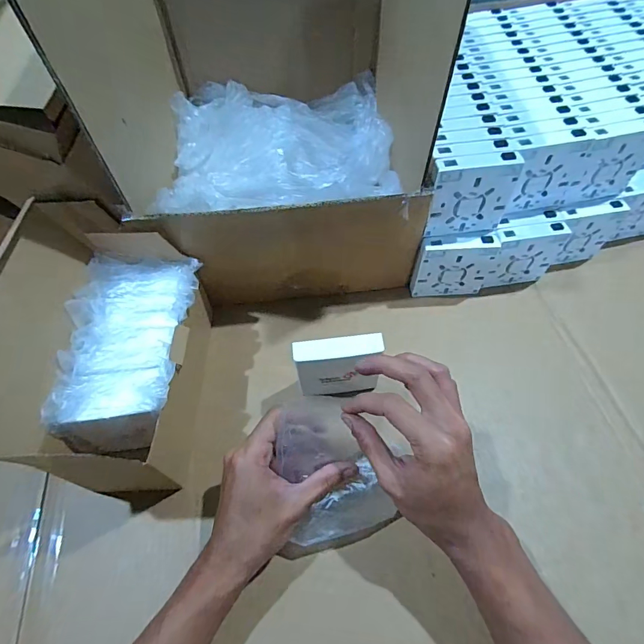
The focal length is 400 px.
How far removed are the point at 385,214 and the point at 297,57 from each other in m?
0.308

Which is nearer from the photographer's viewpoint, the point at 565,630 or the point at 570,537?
the point at 565,630

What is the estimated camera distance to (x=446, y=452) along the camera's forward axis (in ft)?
0.888

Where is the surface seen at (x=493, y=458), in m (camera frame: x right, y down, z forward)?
(0.174, 0.138, 0.405)

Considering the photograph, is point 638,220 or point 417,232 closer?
point 417,232

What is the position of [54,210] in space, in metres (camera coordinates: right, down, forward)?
(-0.264, -0.110, 0.393)

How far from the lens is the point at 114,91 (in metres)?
0.386

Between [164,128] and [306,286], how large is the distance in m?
0.265

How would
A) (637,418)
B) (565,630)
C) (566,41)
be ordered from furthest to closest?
(566,41) → (637,418) → (565,630)

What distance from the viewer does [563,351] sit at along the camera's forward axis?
47.0 cm

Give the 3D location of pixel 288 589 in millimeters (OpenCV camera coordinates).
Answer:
(-29, 231, 344)

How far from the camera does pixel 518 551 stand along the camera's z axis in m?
0.295

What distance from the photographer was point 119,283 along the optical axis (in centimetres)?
40.0

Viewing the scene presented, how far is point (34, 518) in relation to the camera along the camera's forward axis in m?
0.373

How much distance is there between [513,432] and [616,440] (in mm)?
100

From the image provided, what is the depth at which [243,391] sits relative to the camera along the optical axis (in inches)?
17.47

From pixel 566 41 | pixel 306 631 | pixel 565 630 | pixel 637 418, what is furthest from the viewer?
pixel 566 41

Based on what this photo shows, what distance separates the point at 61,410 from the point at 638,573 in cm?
51.3

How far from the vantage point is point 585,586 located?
1.135ft

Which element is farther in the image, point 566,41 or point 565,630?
point 566,41

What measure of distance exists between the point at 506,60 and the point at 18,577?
2.457 ft

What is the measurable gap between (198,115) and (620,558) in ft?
2.200

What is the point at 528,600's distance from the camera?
0.273 m
